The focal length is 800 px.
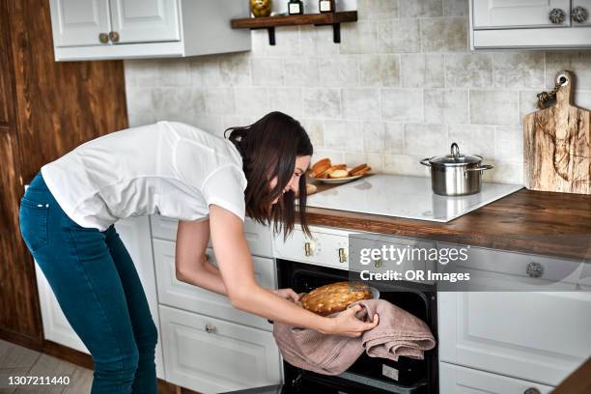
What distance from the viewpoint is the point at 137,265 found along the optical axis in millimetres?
3363

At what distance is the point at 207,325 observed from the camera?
3135 millimetres

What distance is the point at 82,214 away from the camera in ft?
7.32

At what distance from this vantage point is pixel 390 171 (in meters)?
3.21

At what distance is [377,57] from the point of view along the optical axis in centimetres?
312

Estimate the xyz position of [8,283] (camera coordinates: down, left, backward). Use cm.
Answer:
(42, 141, -394)

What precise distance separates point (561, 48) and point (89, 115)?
2.28 m

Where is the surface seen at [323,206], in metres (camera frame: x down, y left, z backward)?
(0.03, -0.09, -2.73)

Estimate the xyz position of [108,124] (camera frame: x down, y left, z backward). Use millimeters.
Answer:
(-357, 914, -3934)

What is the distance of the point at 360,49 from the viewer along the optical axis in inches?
125

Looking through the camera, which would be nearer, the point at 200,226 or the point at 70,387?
the point at 200,226

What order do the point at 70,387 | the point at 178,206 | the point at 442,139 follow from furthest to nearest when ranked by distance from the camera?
the point at 70,387, the point at 442,139, the point at 178,206

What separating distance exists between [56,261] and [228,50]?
143cm

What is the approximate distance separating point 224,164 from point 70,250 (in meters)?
0.55

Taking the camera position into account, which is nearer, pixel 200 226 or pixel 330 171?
pixel 200 226

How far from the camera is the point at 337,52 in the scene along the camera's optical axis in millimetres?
3229

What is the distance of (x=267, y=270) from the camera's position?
2848mm

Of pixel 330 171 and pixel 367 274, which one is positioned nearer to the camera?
pixel 367 274

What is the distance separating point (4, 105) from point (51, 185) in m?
1.57

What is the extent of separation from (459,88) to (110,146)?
135 cm

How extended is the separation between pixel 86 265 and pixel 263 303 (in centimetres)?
57

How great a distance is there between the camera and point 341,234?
8.51 feet

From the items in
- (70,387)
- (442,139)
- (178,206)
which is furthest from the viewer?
(70,387)
